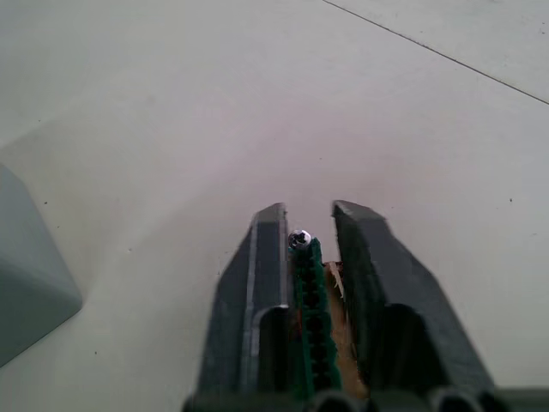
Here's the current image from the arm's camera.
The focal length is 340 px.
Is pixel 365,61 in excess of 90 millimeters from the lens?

Yes

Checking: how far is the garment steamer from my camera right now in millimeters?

Not in the image

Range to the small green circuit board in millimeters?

86 millimeters

